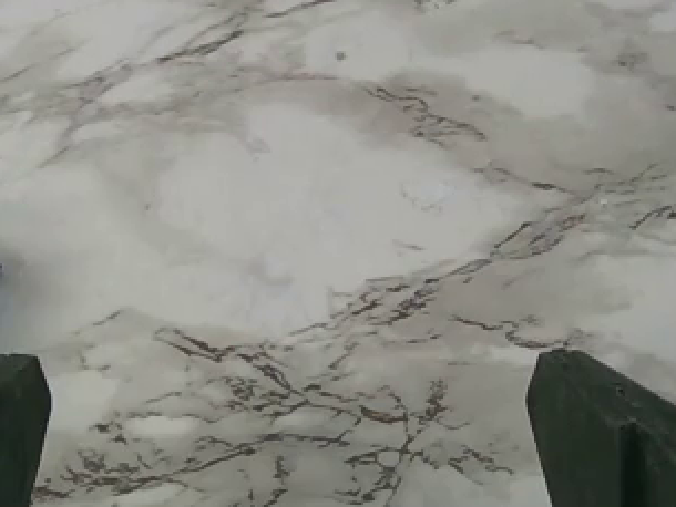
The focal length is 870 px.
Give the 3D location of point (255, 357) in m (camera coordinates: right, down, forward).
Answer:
(-0.022, 0.027, 0.229)

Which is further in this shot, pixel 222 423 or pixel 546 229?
pixel 546 229

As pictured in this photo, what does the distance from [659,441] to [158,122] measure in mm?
215

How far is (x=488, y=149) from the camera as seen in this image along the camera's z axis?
26.1 cm

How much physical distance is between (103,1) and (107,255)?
0.12 meters

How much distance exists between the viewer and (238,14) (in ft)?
1.00

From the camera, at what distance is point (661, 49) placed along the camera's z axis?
0.28 m

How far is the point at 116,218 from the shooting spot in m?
0.26

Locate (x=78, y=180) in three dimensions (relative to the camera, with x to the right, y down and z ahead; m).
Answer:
(-0.081, -0.023, 0.271)

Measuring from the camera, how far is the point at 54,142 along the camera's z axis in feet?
0.92

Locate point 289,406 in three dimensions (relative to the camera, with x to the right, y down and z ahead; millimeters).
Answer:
(-12, 39, 221)

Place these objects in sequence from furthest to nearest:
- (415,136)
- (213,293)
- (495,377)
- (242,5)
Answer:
1. (242,5)
2. (415,136)
3. (213,293)
4. (495,377)

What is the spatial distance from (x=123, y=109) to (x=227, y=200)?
0.182 ft

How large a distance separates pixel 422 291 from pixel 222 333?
0.06 metres

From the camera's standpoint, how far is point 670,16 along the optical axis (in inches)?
11.16

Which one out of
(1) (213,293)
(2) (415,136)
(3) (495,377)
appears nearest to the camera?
(3) (495,377)

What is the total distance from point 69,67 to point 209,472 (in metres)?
0.16

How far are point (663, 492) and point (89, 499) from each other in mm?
156

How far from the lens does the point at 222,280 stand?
244 millimetres

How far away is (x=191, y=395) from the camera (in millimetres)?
225

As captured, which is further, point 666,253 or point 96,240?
point 96,240

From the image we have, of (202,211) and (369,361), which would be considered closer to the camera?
(369,361)

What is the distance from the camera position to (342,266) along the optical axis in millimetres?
242
